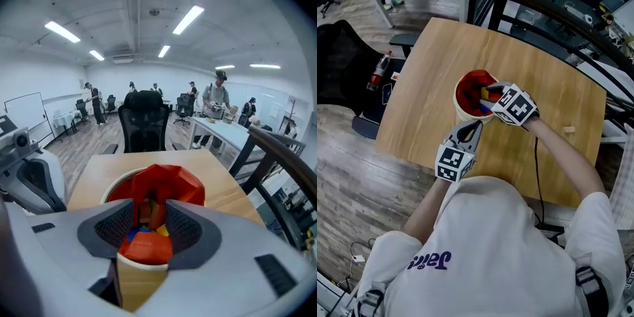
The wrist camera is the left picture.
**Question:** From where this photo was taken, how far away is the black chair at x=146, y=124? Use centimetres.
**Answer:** 91 centimetres

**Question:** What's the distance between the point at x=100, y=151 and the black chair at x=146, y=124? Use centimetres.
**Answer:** 155 centimetres

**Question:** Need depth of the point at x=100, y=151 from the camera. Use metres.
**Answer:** 1.88 metres

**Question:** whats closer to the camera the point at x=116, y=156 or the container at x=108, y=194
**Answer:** the container at x=108, y=194

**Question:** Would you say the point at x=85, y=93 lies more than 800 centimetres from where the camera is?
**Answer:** no

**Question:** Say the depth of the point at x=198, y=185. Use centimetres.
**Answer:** 15 centimetres

